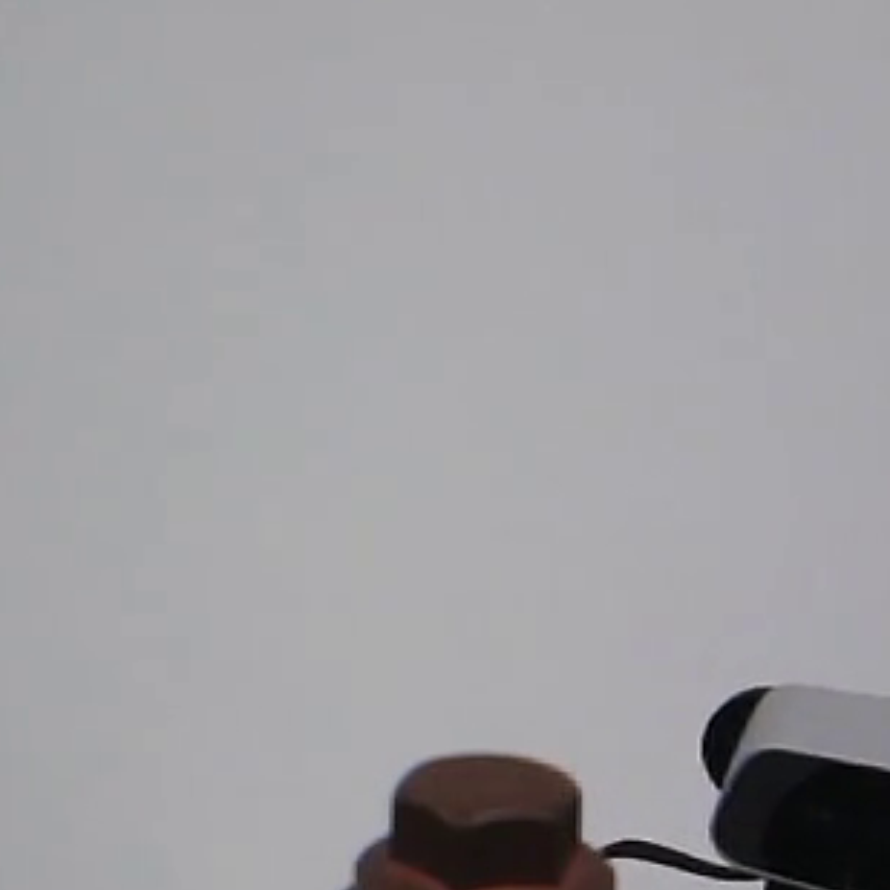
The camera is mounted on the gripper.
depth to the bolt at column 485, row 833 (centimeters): 10.6
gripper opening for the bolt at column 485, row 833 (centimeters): 1.5
